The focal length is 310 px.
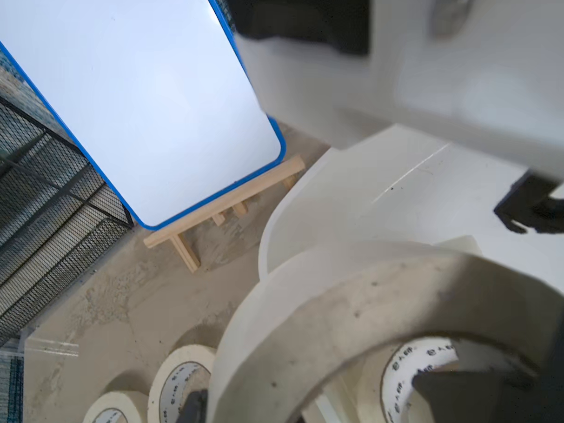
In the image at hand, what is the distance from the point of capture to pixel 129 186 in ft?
1.15

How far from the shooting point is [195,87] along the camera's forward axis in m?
0.31

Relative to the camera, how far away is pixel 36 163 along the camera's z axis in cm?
40.8

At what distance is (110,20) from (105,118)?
3.42 inches

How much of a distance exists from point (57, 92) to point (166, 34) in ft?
0.43

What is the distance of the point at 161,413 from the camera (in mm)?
322

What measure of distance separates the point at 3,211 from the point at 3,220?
0.70 inches

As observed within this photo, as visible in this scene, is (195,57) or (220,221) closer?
(195,57)

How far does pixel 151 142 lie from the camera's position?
32.9 centimetres

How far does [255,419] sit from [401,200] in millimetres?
317

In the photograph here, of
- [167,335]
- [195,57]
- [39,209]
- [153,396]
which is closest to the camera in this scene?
[195,57]

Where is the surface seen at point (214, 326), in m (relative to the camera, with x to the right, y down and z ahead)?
(-0.087, 0.135, 0.378)

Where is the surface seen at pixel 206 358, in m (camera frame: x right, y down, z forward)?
(-0.085, 0.151, 0.327)

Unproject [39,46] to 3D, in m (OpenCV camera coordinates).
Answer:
(-0.239, -0.152, 0.288)

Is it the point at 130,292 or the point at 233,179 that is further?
the point at 130,292

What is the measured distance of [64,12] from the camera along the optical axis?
10.84 inches

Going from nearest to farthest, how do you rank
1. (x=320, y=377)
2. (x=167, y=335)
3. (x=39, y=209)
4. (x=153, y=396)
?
(x=320, y=377)
(x=153, y=396)
(x=167, y=335)
(x=39, y=209)

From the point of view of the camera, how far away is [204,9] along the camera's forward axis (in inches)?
11.01

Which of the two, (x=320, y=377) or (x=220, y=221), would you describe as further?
(x=220, y=221)

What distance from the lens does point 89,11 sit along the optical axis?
10.90 inches

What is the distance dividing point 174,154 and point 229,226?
137mm

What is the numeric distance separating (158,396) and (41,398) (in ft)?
0.94

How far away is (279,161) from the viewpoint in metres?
0.34
